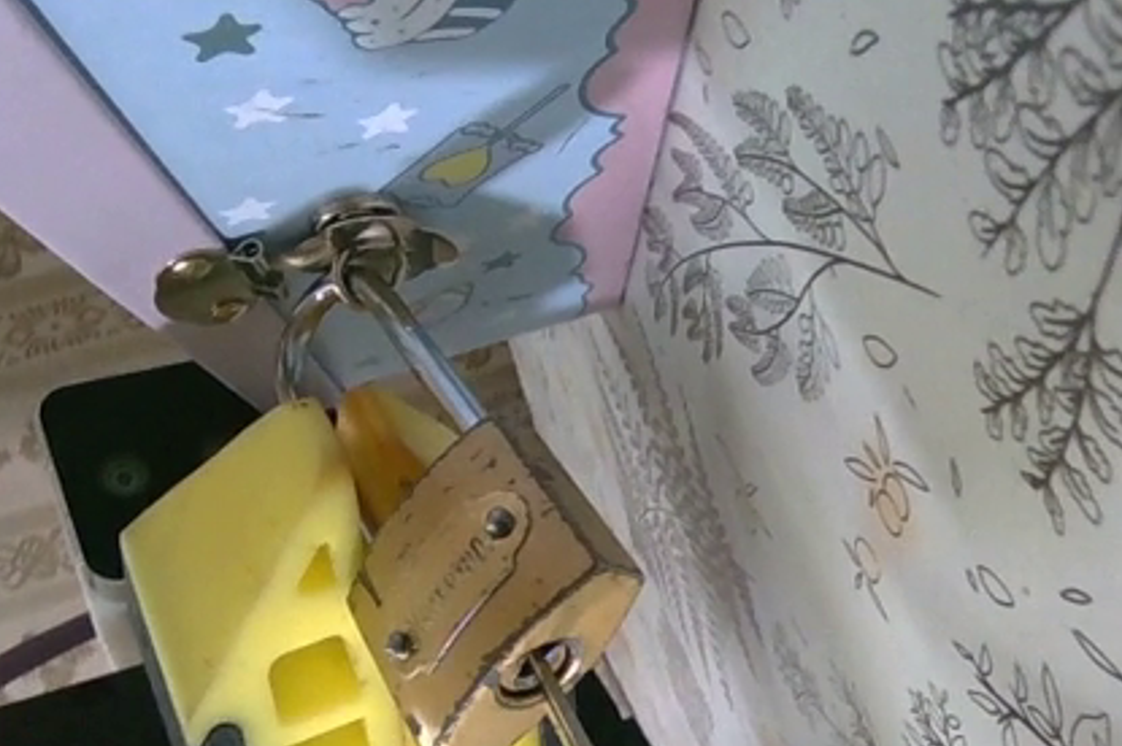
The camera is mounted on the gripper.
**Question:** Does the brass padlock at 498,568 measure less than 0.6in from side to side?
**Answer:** Nope.

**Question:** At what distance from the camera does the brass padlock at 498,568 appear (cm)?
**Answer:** Close to 11.3cm.

